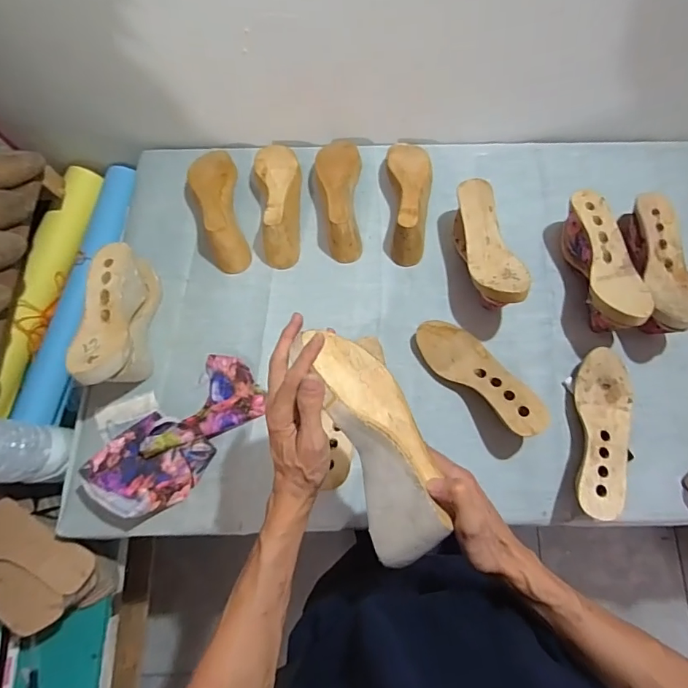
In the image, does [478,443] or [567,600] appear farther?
[478,443]

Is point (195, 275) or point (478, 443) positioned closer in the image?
point (478, 443)

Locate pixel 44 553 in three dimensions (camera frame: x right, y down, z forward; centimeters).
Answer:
(-43.7, 30.6, 79.4)

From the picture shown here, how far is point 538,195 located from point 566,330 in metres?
0.264

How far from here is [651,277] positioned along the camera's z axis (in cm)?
68.1

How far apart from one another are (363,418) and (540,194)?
0.636 m

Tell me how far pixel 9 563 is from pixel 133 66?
81.0 centimetres

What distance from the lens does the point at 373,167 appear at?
89.0 cm

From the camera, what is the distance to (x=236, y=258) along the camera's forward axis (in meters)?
0.827

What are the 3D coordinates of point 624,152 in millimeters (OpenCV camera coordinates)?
(590, -405, 869)

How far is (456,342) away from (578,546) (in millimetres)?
1041

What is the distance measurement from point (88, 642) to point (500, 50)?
4.009 feet

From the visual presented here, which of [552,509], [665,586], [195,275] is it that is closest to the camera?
[552,509]

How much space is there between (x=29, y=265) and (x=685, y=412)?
123.5cm

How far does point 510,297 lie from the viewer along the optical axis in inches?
25.62

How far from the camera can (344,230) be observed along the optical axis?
78.2 cm

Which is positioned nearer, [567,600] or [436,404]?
[567,600]

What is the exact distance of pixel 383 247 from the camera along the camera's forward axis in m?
0.846

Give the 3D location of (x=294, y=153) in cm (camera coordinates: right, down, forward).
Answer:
(-8.9, -36.9, 87.8)

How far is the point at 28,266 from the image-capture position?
3.247 feet

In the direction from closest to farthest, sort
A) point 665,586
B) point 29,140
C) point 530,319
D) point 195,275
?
point 530,319
point 195,275
point 29,140
point 665,586

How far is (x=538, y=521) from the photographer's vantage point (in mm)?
679

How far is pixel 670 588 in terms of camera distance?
131.5 cm
